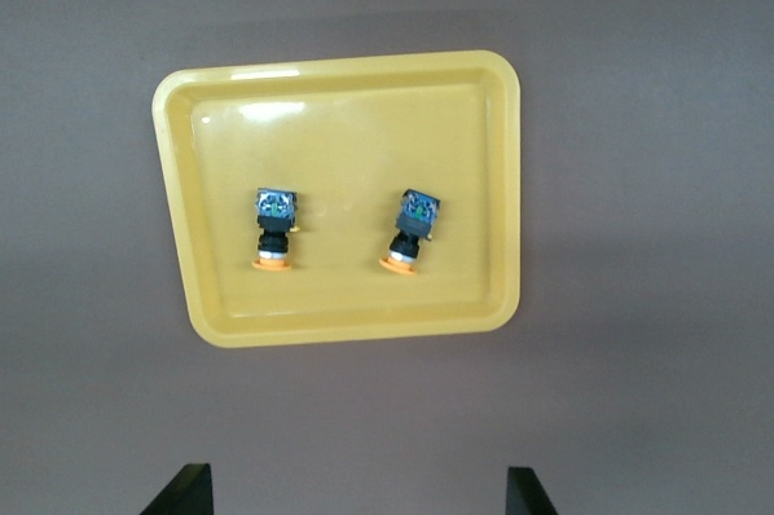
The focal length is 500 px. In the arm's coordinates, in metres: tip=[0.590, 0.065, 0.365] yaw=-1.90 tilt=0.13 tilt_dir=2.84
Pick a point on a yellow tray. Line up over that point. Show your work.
Yellow tray: pixel (347, 132)
Going straight down, the gripper lands at: (382, 267)
Error right in the picture ≈ -0.031 m
Error up in the picture ≈ 0.134 m
Picture right, in the arm's axes = (cos(yaw), sin(yaw)) = (cos(-1.90), sin(-1.90)) = (-0.323, -0.946)
Picture up, in the arm's axes = (-sin(yaw), cos(yaw)) = (0.946, -0.323)
Move = error right * picture right + error up * picture up = -0.031 * (-0.323, -0.946) + 0.134 * (0.946, -0.323) = (0.137, -0.014) m
Target = tip + move = (0.590, 0.065) + (0.137, -0.014) = (0.727, 0.051) m
Distance to move = sqrt(0.137^2 + (-0.014)^2) = 0.138 m
Lined up already (within 0.02 m)? 0.138 >= 0.02, so no
